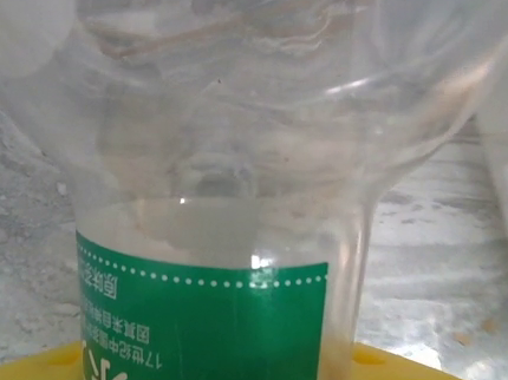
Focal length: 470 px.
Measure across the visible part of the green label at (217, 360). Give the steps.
Real span ~ 3.3 cm
Opposite edges: (85, 347), (316, 370)
Span in the image = sqrt((316 - 85)**2 + (370 - 347)**2) = 232 px
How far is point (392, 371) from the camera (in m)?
0.074
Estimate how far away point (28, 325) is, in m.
0.116
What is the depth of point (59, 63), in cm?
11.4
